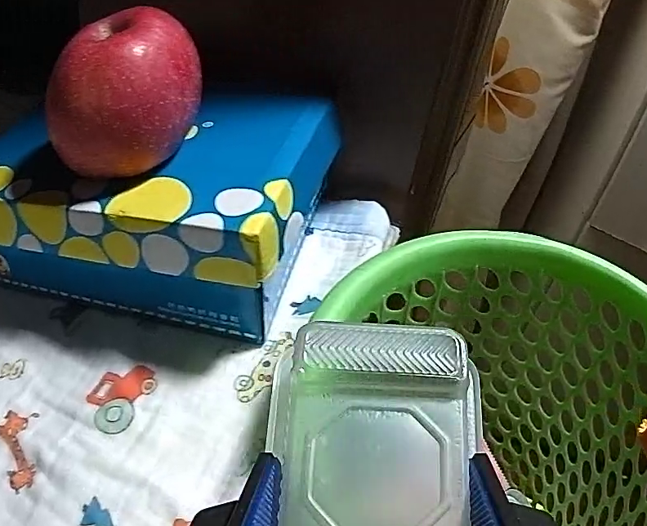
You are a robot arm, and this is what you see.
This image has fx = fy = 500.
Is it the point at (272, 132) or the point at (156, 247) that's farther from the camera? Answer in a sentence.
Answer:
The point at (272, 132) lies farther out.
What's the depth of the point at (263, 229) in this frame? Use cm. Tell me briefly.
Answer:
Close to 22.3 centimetres.
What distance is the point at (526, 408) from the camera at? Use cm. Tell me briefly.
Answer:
Estimated at 36.2 centimetres.
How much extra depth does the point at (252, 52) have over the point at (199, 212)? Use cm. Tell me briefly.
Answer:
Roughly 10.3 centimetres farther from the camera.
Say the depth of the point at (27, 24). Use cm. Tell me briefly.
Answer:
52.3 centimetres, roughly.
